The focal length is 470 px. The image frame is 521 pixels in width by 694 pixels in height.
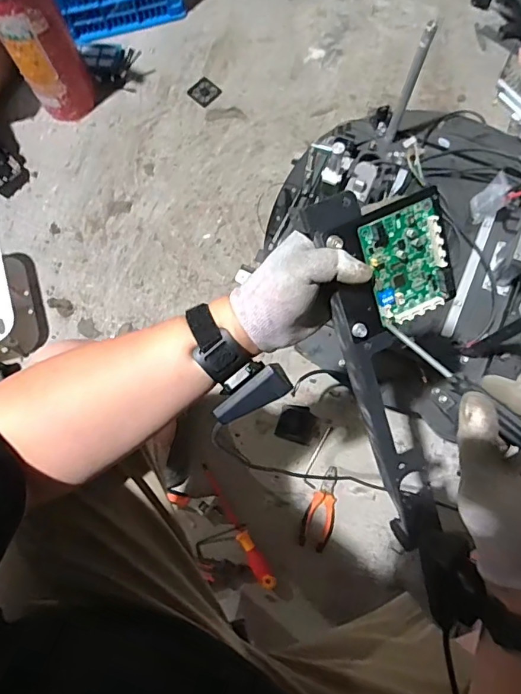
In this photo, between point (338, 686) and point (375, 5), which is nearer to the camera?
point (338, 686)

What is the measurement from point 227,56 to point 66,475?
3.854 ft

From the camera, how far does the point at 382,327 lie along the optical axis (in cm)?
40.0

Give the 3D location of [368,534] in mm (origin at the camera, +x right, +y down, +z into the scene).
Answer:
(207, 357, 900)

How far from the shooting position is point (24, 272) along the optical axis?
3.472ft

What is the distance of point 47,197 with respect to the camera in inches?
42.77

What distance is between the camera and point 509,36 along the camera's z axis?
3.747 ft

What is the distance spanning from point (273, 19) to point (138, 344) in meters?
1.19

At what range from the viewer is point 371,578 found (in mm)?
882

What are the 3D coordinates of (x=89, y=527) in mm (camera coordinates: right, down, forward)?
(-145, 153, 397)

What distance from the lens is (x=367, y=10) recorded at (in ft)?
3.93

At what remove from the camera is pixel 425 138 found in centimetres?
91.3

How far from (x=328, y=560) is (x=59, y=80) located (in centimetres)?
115.3

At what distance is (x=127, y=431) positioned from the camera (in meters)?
0.38

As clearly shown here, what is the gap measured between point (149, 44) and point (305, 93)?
1.373 feet

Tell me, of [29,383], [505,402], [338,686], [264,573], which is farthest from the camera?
[264,573]

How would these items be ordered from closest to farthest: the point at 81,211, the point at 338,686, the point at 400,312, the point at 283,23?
the point at 400,312, the point at 338,686, the point at 81,211, the point at 283,23

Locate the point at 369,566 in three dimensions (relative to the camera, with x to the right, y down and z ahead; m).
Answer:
(0.205, 0.412, 0.887)

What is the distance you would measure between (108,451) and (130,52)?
1.16m

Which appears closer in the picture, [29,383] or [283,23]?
[29,383]

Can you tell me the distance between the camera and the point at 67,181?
3.597 ft

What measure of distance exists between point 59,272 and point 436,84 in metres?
1.01

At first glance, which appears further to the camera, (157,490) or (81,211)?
(81,211)
